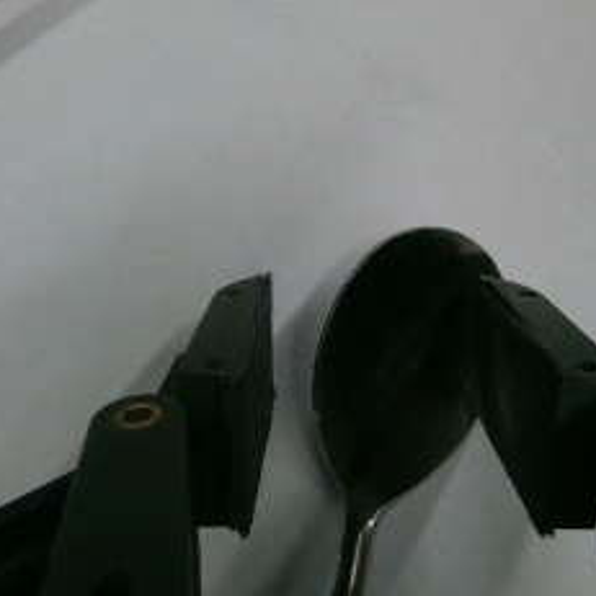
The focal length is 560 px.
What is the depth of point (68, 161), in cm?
13.0
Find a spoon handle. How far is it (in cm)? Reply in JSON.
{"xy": [357, 522], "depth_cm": 10.0}
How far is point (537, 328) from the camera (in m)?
0.079
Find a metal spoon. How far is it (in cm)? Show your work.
Pixel: (390, 370)
Edge pixels: (315, 400), (470, 425)
Span in pixels = √((470 − 315)² + (425 − 400)²) = 157 px
Physical span ≈ 2.7 cm
Distance from the camera = focal length × physical span ÷ span in pixels = 560 × 2.7 ÷ 157 = 9.6 cm
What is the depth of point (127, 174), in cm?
13.0
